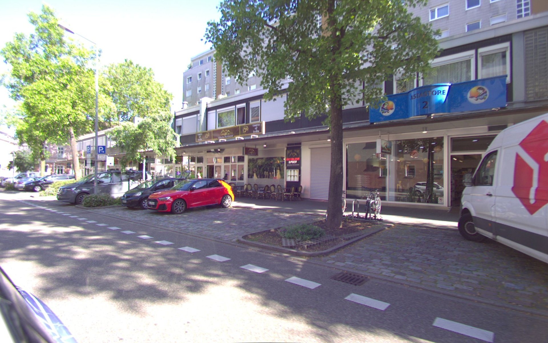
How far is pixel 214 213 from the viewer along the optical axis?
38.8ft

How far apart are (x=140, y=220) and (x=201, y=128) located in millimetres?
13389

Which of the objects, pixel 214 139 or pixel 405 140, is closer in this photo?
pixel 405 140

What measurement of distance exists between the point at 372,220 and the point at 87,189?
600 inches

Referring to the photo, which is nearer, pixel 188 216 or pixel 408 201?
pixel 188 216

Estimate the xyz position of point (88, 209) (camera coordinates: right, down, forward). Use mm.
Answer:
(-8841, 1819, 13865)

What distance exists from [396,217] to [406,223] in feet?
4.26

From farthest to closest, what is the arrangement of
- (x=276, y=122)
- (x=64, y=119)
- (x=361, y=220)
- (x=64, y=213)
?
1. (x=64, y=119)
2. (x=276, y=122)
3. (x=64, y=213)
4. (x=361, y=220)

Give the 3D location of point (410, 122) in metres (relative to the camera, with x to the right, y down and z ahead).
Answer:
(5.48, -1.83, 11.08)

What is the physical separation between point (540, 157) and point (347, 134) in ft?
32.0

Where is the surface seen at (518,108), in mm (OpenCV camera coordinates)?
(7829, -1894, 8968)

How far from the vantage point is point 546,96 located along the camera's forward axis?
10.1 metres

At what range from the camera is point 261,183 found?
19059 mm

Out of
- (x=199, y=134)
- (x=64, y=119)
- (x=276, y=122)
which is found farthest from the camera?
(x=64, y=119)

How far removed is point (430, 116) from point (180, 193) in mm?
10277

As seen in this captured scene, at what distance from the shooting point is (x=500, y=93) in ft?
30.4

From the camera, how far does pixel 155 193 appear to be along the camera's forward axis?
1231cm

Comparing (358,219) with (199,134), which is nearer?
(358,219)

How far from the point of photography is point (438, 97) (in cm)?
1016

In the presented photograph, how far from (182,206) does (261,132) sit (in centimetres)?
655

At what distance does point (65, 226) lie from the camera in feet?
29.2

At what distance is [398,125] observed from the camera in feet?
37.5

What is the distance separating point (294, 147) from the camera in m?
17.3
